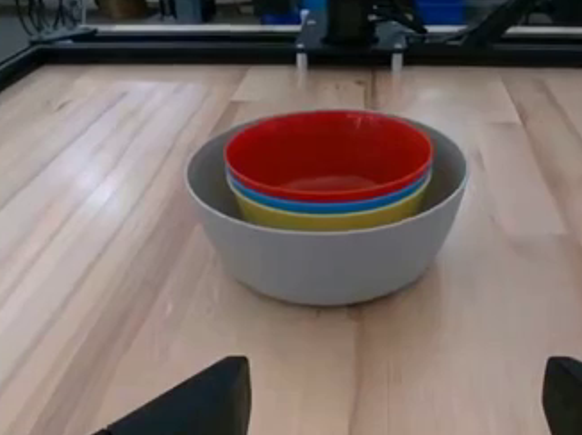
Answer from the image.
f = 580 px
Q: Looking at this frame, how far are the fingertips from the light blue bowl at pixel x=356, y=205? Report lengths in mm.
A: From the fingertips, the distance to the light blue bowl at pixel x=356, y=205 comes to 178 mm.
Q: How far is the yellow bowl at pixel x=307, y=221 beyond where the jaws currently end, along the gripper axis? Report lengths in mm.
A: To be level with the yellow bowl at pixel x=307, y=221, the gripper must still advance 177 mm.
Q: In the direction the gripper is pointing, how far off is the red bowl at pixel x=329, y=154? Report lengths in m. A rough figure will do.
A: The remaining forward travel before the fingers are even with the red bowl at pixel x=329, y=154 is 0.26 m.
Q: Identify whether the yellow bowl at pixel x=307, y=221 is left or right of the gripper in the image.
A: Compared with the jaws, the yellow bowl at pixel x=307, y=221 is off to the left.
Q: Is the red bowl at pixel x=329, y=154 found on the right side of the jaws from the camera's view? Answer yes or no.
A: no
